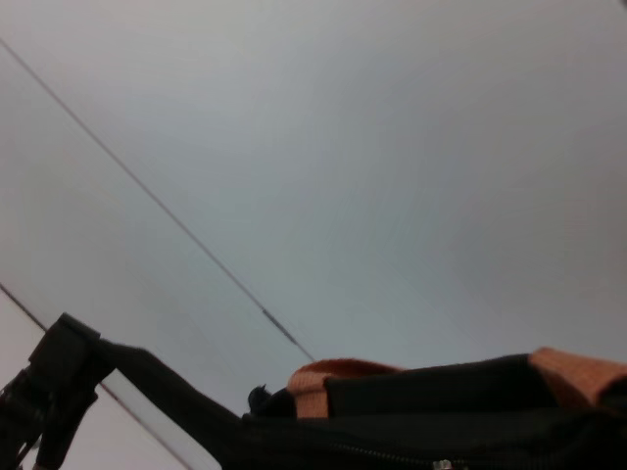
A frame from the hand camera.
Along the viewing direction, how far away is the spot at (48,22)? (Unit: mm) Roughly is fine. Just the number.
515
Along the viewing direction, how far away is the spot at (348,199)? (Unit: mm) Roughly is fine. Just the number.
467
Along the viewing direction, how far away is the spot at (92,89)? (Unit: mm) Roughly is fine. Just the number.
536
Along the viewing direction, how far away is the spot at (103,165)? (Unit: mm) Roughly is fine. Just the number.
591
